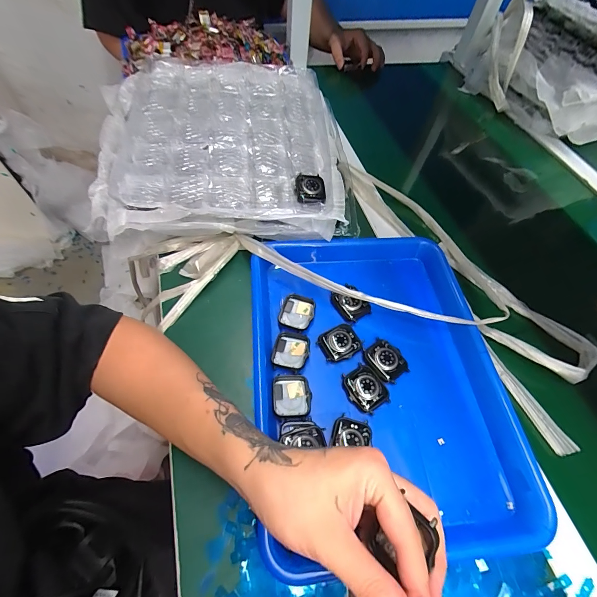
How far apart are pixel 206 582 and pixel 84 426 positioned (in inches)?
24.60

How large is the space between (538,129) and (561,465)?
60.8 centimetres

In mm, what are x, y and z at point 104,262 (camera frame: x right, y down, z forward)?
(-783, -143, 1277)

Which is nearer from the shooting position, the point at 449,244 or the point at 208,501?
the point at 208,501

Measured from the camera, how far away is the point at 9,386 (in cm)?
25.6

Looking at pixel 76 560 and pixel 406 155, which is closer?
pixel 76 560

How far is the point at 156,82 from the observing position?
481 millimetres

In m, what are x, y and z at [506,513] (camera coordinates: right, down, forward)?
(0.187, 0.193, 0.284)

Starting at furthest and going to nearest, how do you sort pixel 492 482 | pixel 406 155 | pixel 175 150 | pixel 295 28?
1. pixel 406 155
2. pixel 295 28
3. pixel 175 150
4. pixel 492 482

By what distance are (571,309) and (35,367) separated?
0.965 meters

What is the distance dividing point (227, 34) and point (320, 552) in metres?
0.810

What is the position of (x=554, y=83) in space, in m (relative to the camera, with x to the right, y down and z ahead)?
(0.474, -0.398, 0.587)

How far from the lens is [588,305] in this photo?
713 millimetres

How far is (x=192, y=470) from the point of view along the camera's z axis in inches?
11.39

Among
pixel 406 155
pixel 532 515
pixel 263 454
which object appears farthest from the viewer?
pixel 406 155

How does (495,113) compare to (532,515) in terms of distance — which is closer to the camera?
(532,515)

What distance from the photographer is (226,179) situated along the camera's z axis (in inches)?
15.73

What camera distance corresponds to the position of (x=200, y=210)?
374 mm

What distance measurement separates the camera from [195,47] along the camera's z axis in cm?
61.5

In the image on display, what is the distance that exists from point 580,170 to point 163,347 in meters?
0.750

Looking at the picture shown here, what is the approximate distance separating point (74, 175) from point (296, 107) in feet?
3.449

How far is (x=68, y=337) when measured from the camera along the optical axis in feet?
0.879

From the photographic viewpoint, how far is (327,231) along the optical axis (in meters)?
0.400
